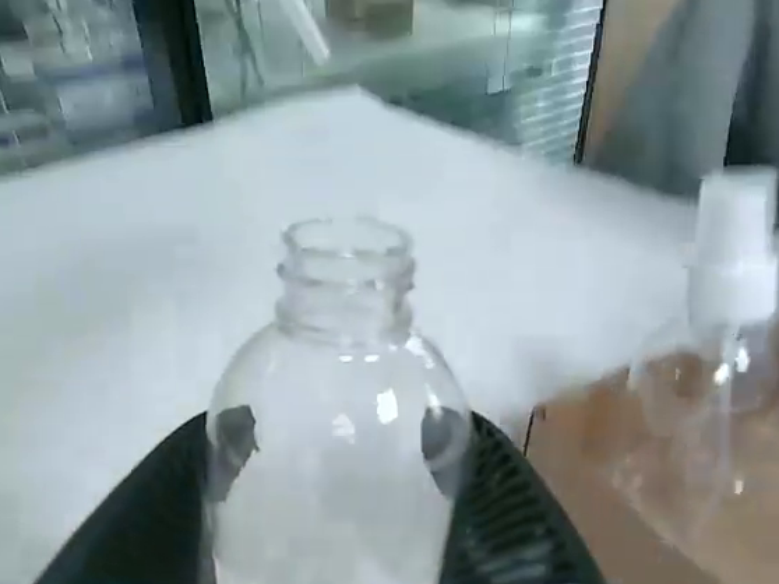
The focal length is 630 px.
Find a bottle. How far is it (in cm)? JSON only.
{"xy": [339, 426], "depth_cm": 9.8}
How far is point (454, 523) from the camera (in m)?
0.10
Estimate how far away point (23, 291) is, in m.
0.39
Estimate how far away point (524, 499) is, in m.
0.10
